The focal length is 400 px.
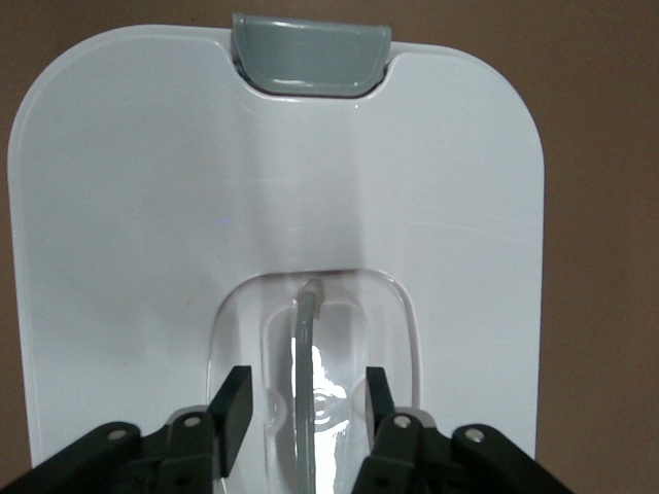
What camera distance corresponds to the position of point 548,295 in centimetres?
37.0

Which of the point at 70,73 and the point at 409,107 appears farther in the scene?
the point at 409,107

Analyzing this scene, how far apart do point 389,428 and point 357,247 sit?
0.090 m

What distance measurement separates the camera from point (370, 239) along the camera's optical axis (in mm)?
187

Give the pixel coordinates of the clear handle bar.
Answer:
(307,341)

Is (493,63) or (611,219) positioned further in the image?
(611,219)

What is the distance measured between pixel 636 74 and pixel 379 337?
374 mm

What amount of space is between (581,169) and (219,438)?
1.262ft

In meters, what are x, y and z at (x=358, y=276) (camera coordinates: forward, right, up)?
(0.192, 0.013, -0.012)

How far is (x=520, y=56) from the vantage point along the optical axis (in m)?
0.347

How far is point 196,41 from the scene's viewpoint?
157 mm

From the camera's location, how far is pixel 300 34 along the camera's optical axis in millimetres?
161

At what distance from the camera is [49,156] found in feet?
0.500

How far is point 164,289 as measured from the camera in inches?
6.63

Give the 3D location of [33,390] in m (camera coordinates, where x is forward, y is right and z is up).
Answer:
(0.160, -0.121, -0.056)

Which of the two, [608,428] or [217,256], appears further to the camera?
[608,428]

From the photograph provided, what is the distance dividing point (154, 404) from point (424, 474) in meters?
0.122

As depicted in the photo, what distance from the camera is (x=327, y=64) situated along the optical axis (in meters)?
0.166
